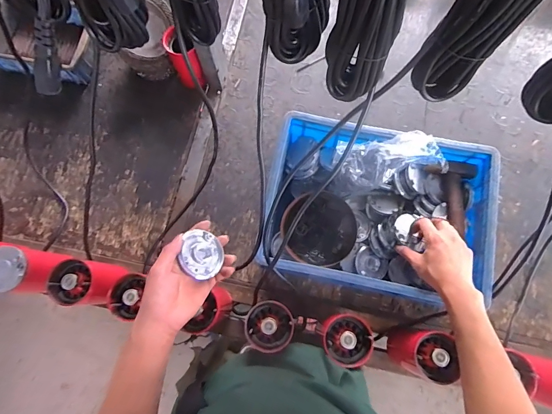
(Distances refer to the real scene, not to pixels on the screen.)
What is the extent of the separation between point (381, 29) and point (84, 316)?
5.238 ft

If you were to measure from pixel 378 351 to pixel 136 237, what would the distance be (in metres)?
0.56

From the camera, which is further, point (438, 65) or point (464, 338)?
point (464, 338)

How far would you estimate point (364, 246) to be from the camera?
703 mm

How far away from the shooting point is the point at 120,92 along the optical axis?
849mm

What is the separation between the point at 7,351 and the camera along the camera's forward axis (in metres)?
1.48

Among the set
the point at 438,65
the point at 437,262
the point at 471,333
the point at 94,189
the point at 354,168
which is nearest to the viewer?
the point at 438,65

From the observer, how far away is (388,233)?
689 mm

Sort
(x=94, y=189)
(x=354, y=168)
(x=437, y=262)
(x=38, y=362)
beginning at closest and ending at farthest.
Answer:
(x=437, y=262)
(x=354, y=168)
(x=94, y=189)
(x=38, y=362)

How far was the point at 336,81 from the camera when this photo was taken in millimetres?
418

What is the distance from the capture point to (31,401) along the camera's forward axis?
56.31 inches

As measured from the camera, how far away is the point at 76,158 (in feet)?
2.65

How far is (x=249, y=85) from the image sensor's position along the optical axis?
0.83m

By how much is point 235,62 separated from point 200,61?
0.444 ft

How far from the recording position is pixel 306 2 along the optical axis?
298mm

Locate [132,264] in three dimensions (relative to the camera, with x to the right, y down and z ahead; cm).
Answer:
(-30.8, 12.4, 73.4)

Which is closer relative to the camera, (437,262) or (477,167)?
(437,262)

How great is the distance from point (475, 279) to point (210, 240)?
45.9 centimetres

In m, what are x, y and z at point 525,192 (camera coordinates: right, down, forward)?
(0.557, -0.033, 0.765)

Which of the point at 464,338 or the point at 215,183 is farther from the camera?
the point at 215,183

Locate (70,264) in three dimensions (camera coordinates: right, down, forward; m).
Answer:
(-0.355, 0.100, 0.593)

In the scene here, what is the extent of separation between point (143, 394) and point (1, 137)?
74.3 cm

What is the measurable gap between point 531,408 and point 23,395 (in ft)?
5.89
